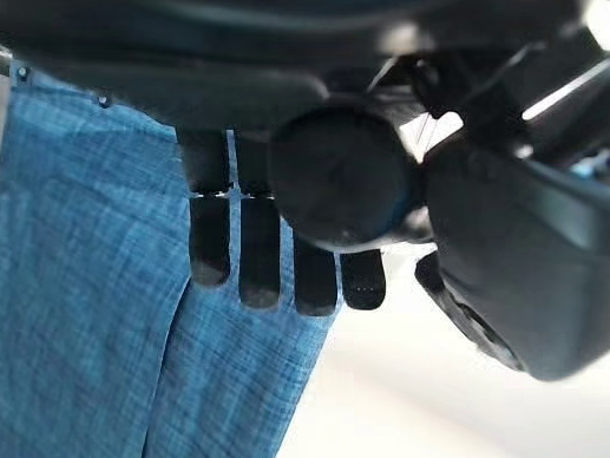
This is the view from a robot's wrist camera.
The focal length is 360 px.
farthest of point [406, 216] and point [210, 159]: Point [210, 159].
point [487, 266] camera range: 2.5 in.
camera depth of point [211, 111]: 2.8 in.
